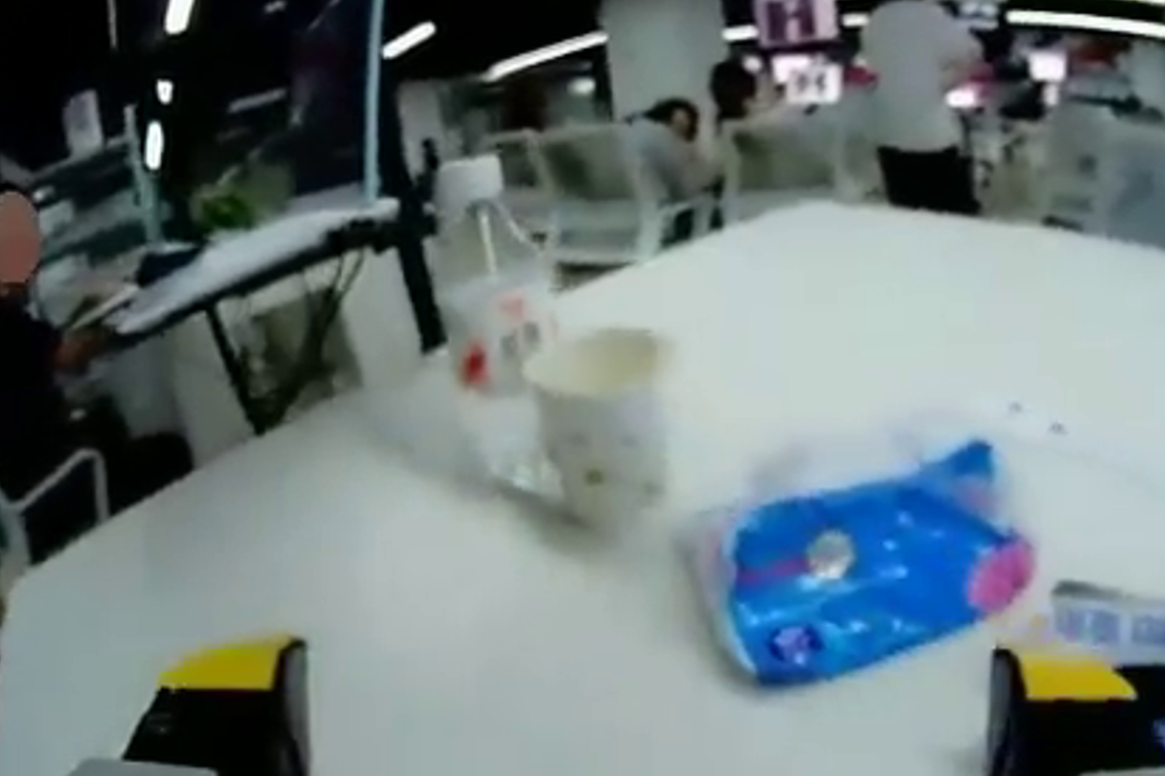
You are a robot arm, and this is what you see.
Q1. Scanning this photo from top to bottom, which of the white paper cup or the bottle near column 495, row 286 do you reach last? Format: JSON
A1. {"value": "the white paper cup"}

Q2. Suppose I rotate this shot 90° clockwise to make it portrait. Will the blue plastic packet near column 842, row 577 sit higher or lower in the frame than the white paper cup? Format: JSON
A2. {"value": "lower"}

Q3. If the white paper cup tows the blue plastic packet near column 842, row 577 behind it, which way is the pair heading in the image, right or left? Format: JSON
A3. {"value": "left"}

